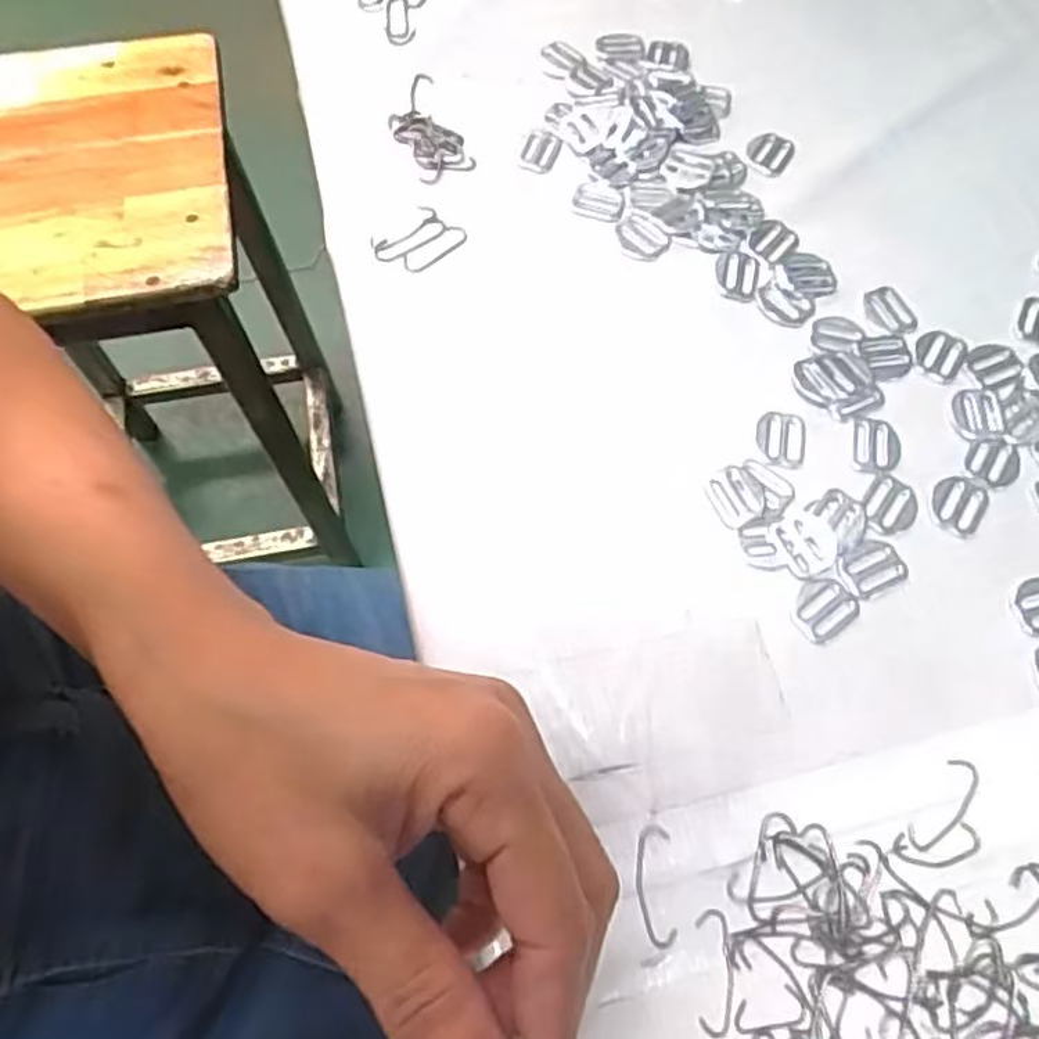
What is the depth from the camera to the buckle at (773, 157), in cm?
45.1
